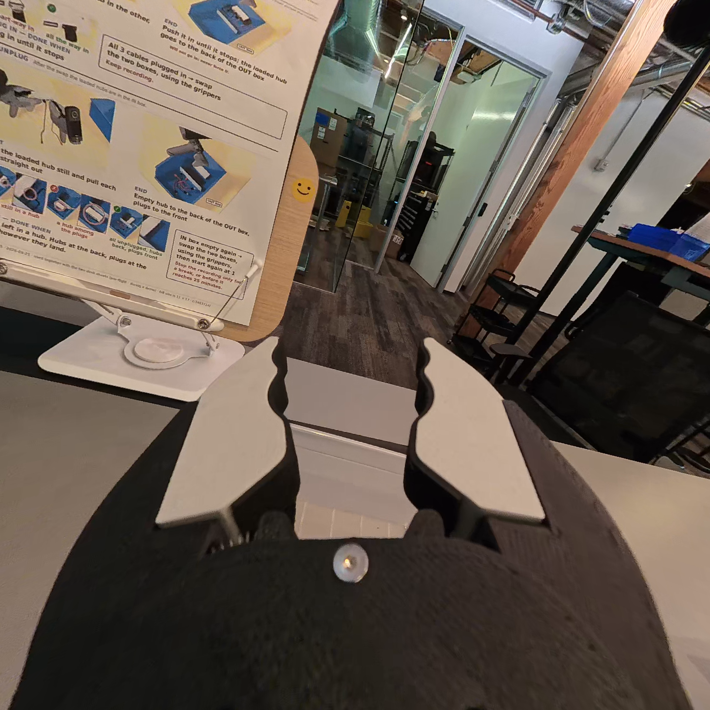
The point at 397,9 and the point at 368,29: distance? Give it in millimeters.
770
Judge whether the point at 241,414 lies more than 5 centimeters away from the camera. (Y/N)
Y
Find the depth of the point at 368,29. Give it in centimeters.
441.0
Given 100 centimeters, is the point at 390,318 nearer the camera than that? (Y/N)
N
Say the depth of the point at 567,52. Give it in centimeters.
288.5
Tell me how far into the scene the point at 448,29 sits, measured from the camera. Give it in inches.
120.8
